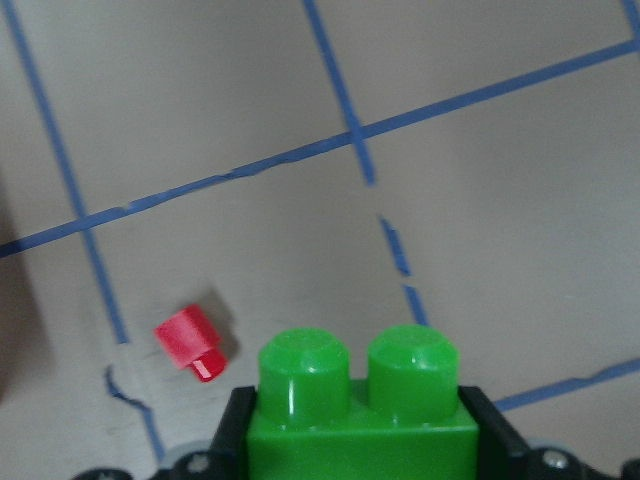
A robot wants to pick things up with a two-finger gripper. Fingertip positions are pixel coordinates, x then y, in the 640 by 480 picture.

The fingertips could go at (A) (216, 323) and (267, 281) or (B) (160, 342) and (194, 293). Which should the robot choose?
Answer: B

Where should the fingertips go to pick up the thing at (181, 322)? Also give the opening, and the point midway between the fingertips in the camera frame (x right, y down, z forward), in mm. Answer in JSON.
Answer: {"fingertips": [[167, 368], [230, 314]], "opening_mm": 67, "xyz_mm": [-98, 81, 372]}

